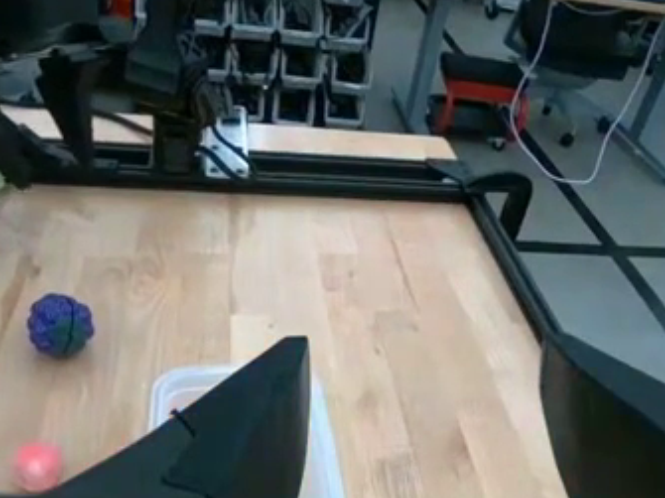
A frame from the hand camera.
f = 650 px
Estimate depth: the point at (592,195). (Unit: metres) approx. 2.714 metres
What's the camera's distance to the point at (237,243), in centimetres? approx. 69.8 centimetres
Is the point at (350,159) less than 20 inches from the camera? no
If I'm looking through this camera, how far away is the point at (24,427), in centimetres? approx. 48.2 centimetres
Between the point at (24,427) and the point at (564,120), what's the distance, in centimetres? approx. 325.7 centimetres
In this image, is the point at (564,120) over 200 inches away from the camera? no
